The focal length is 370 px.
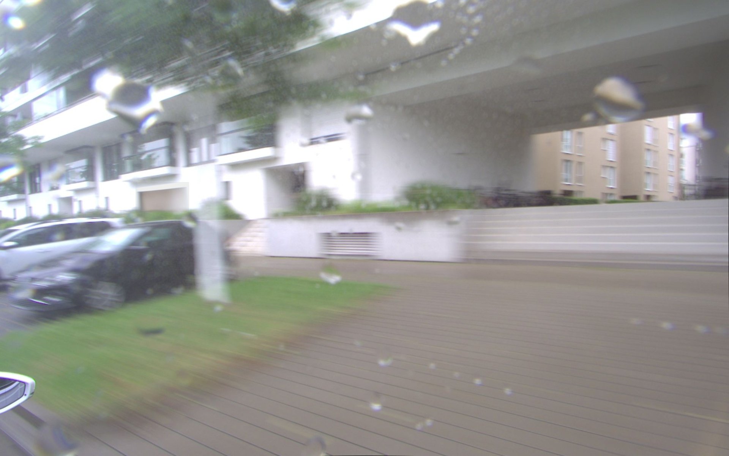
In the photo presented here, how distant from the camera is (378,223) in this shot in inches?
422

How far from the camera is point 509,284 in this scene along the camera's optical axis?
6844 mm

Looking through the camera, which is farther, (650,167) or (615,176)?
(650,167)

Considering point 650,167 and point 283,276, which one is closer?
point 283,276

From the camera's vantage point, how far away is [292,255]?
41.2ft

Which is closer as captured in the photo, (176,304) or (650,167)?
(176,304)

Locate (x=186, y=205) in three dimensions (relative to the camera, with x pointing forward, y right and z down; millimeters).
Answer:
(19900, -9520, -1531)

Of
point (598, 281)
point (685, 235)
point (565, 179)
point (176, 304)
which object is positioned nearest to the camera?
point (176, 304)

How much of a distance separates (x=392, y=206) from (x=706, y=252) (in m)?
7.72

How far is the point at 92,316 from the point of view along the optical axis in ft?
19.3

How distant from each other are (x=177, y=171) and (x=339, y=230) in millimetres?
13034

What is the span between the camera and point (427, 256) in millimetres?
9946

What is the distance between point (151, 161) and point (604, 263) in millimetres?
22348

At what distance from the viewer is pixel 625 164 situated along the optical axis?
4895 cm

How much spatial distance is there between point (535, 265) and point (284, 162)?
11064 mm

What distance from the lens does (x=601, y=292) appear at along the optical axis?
586cm

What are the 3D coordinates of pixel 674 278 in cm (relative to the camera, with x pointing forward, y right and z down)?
(661, 549, 74)

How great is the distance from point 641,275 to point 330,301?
5907 millimetres

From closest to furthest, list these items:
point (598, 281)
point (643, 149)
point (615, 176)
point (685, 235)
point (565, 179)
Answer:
point (598, 281) < point (685, 235) < point (565, 179) < point (615, 176) < point (643, 149)

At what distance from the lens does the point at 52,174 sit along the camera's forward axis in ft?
96.8

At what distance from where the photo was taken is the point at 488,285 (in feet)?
22.2

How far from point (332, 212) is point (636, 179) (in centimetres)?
5119

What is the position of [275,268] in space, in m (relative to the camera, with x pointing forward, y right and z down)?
(10.49, -2.52, 0.90)
